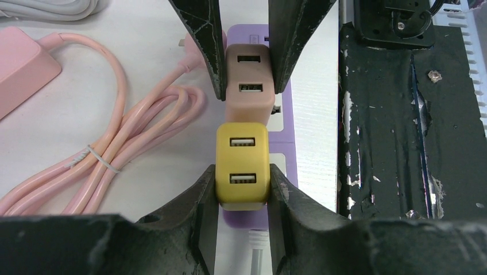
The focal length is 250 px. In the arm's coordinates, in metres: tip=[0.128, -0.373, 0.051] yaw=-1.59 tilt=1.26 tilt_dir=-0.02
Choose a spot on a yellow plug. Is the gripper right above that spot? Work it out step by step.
Yellow plug: pixel (242, 174)
Going straight down, the gripper lands at: (244, 169)
Error right in the image: about 0.000 m
Error up in the image: about -0.011 m
Image right, in the arm's axes = (cos(yaw), sin(yaw)) = (cos(-1.59), sin(-1.59)) = (-0.019, -1.000)
Image up, in the arm's axes = (-sin(yaw), cos(yaw)) = (1.000, -0.019)
Move = error right * image right + error up * image up = 0.000 * (-0.019, -1.000) + (-0.011) * (1.000, -0.019) = (-0.011, 0.000) m
Target = tip + move = (0.128, -0.373) + (-0.011, 0.000) = (0.117, -0.373) m
Length of the move = sqrt((-0.011)^2 + 0.000^2) = 0.011 m
Lined up (within 0.02 m)? 0.011 < 0.02, so yes
